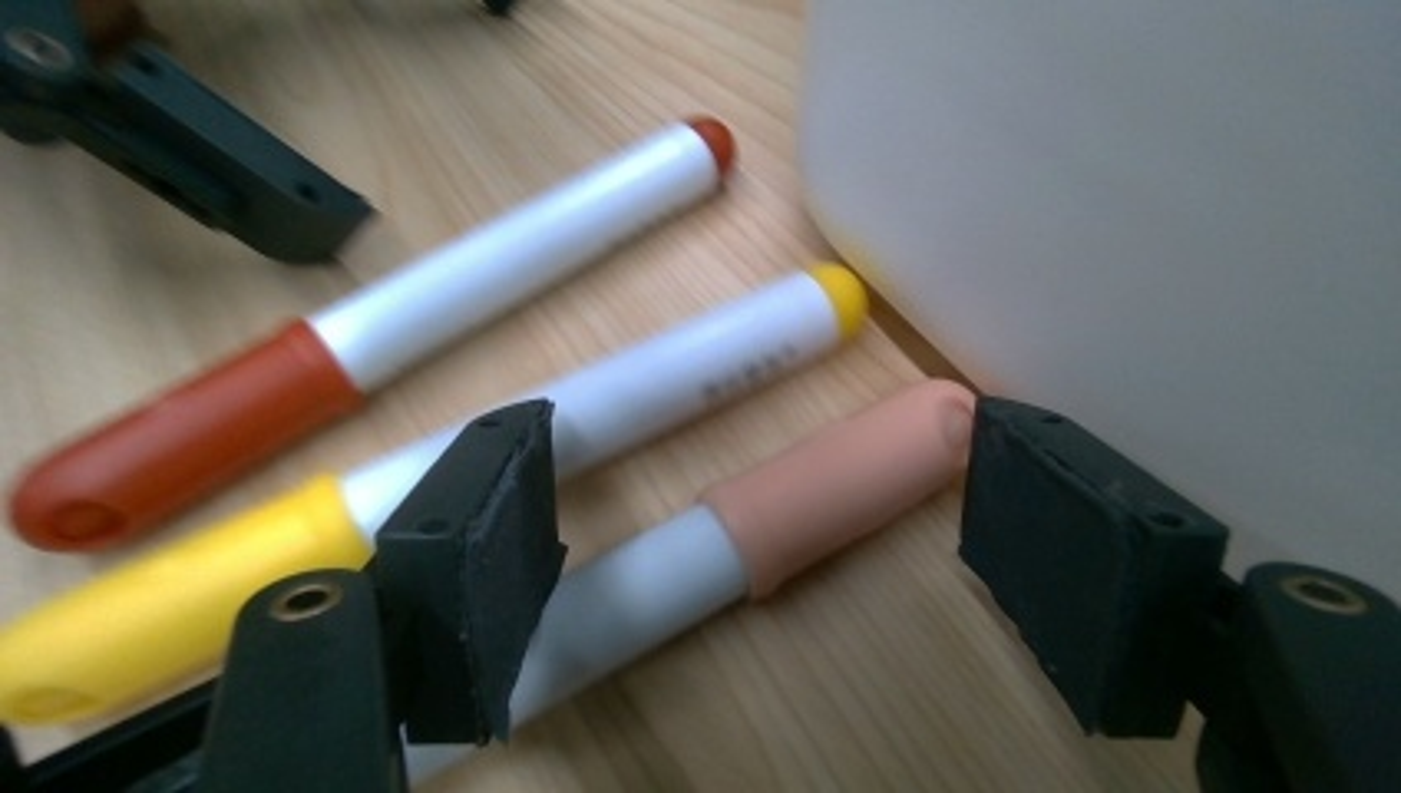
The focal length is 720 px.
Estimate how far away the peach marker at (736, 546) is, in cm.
10.6
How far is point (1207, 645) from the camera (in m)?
0.06
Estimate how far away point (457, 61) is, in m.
0.18
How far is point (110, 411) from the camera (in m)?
0.12
